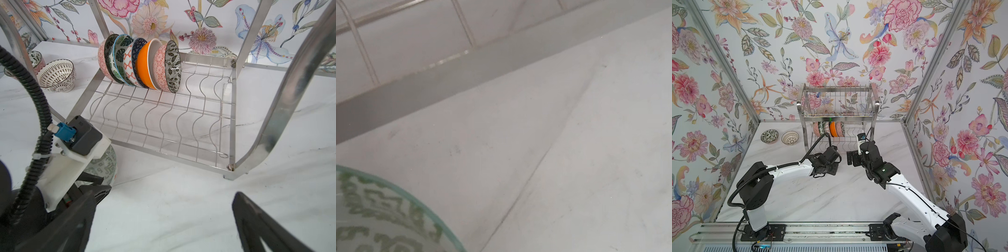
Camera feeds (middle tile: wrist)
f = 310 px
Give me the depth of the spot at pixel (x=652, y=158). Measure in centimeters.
The spot at pixel (x=652, y=158) sits about 16.9 centimeters away.
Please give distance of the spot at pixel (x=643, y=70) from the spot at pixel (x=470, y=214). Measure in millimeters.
Around 115 millimeters.
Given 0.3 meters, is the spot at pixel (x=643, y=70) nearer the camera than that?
Yes
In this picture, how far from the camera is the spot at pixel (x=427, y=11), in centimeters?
About 16.6 centimeters.
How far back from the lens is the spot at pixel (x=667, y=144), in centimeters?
Somewhere near 17.2 centimeters.
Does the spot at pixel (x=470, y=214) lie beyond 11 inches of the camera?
No
